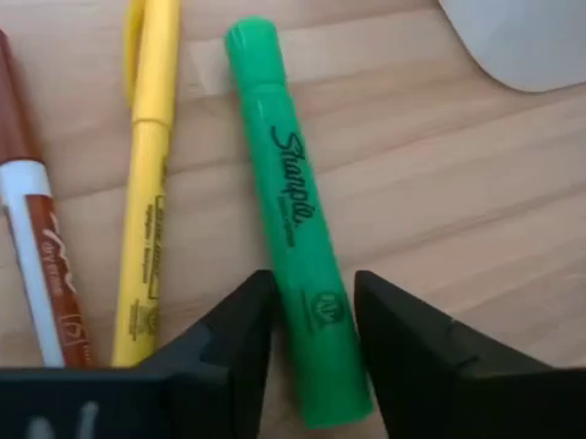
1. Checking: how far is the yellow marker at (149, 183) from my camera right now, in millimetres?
99mm
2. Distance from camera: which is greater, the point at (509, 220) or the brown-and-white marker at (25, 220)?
The point at (509, 220)
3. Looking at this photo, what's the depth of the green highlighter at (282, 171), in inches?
4.0in
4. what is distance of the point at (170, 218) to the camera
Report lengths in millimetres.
106mm
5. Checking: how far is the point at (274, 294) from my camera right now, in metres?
0.101m
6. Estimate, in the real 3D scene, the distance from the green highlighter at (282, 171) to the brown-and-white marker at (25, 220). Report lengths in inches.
2.5in
